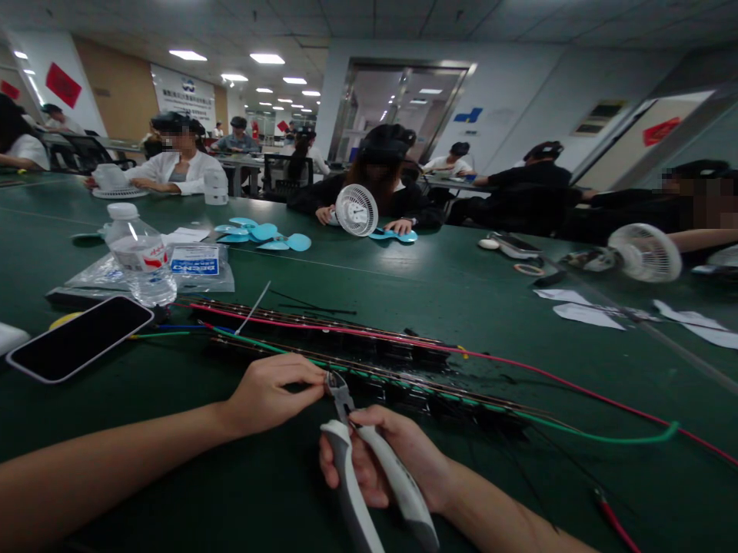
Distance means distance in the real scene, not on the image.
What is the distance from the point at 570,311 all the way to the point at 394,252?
1.365 feet

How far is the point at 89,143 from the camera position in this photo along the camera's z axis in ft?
6.20

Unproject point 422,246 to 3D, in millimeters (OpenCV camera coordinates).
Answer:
(163, -135, 928)

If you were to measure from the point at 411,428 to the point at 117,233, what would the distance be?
1.486ft

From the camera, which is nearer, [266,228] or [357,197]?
[266,228]

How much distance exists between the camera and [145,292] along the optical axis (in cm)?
33.9

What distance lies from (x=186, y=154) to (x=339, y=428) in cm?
177.0

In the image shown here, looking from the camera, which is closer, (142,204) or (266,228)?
(266,228)

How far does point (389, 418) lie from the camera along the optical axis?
24.6cm

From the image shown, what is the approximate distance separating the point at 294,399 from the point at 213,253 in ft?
1.53

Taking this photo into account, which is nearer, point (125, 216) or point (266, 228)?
point (125, 216)

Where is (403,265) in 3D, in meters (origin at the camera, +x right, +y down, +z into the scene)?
(0.083, -0.040, 0.749)

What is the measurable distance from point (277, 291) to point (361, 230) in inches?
20.76

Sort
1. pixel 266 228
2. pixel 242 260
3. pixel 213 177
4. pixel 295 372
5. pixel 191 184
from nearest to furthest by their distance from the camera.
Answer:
pixel 295 372
pixel 242 260
pixel 266 228
pixel 213 177
pixel 191 184

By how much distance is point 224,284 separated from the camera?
44.2 centimetres

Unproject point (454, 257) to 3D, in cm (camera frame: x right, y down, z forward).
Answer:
(24.0, -7.7, 88.2)

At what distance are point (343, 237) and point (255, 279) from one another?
43.8cm

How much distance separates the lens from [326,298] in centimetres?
50.7

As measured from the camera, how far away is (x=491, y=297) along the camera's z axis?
69.3 centimetres

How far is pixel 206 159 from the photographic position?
3.809 ft

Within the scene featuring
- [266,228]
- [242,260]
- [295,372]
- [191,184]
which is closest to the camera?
[295,372]

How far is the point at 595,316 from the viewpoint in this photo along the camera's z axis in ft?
2.40

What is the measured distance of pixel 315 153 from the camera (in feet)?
7.57
